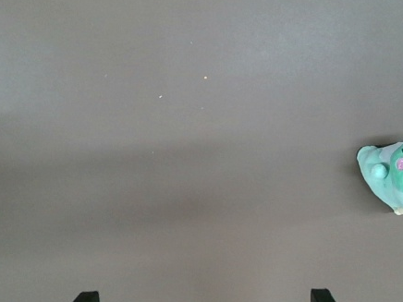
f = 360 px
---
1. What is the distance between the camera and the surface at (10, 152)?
669 mm
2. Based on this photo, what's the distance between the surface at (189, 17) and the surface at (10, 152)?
400 mm
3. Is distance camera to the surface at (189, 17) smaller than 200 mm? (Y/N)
N
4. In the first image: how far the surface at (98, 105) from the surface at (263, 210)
345 mm
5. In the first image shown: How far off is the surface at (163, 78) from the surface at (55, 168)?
258 mm
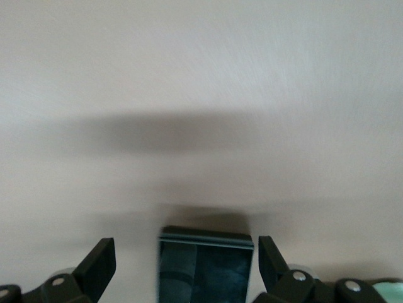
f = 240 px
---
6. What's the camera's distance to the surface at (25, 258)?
197 mm
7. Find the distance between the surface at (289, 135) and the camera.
168 mm
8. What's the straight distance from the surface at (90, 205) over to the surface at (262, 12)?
181 mm
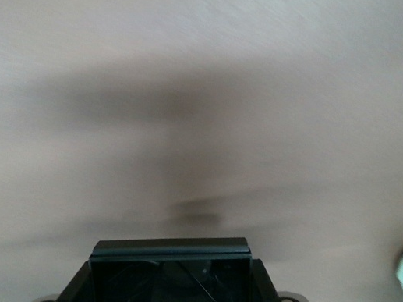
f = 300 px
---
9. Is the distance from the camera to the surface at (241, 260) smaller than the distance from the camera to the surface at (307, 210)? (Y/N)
Y
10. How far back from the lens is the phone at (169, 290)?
140 mm
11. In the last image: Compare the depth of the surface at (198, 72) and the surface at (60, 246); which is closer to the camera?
The surface at (198, 72)
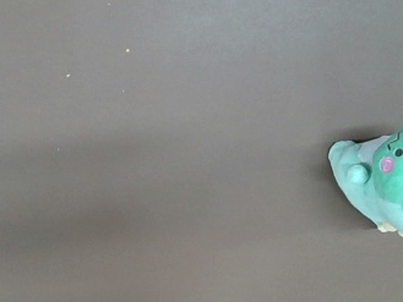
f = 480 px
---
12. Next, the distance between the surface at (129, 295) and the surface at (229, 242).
162 mm
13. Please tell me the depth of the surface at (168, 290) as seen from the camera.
665 mm
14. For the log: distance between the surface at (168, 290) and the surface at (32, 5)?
423 mm
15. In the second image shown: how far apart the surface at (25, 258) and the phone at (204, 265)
148 mm
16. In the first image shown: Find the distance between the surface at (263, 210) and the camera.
639 mm
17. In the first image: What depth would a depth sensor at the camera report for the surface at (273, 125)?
609 mm
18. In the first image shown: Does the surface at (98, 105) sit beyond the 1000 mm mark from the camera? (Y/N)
N
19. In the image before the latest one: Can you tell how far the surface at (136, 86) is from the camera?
152 mm
